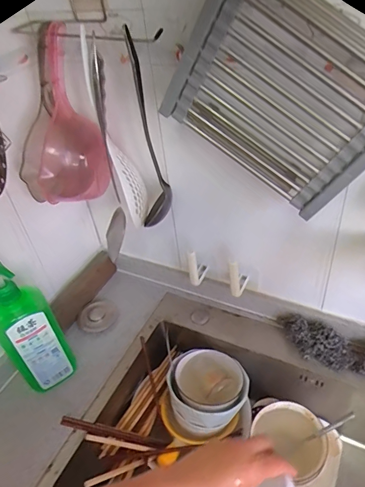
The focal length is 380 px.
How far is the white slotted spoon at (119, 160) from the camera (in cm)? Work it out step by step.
Edge pixels: (79, 31), (144, 220)
True size across the line of sight ~ 31.9 cm
Apparent size = sqrt((144 - 79)**2 + (220 - 31)**2) = 200 px
Distance = focal length * true size / apparent size = 380 * 31.9 / 200 = 60.6 cm
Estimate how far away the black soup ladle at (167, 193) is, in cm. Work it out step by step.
Edge pixels: (127, 26), (148, 228)
True size across the line of sight ~ 31.9 cm
Apparent size = sqrt((148 - 127)**2 + (228 - 26)**2) = 203 px
Distance = focal length * true size / apparent size = 380 * 31.9 / 203 = 59.7 cm
